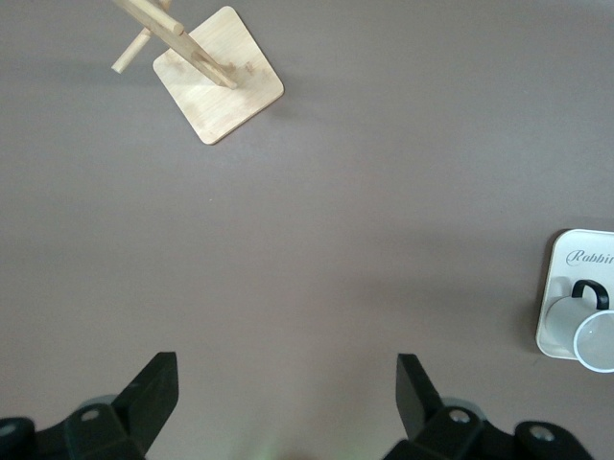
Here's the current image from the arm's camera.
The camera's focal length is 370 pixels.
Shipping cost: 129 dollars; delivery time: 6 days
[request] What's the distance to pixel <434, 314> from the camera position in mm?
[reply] 636 mm
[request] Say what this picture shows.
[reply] A robot's black gripper fingers are over a plain grey surface with a wooden stand near the top and a white mug on a white tray at the right.
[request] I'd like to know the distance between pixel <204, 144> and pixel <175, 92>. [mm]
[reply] 94 mm
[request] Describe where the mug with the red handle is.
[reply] The mug's handle is black, not red, and it sits at the right edge of the photo.
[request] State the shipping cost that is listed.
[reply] The shipping cost is 129 dollars.
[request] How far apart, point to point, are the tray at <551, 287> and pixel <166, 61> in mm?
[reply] 732 mm
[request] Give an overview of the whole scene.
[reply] The view looks down on a mostly empty grey surface. A light wooden stand with pegs is partly visible at the top left, and a white mug rests on a white tray with lettering at the right edge. Two dark gripper fingers reach in from the bottom.
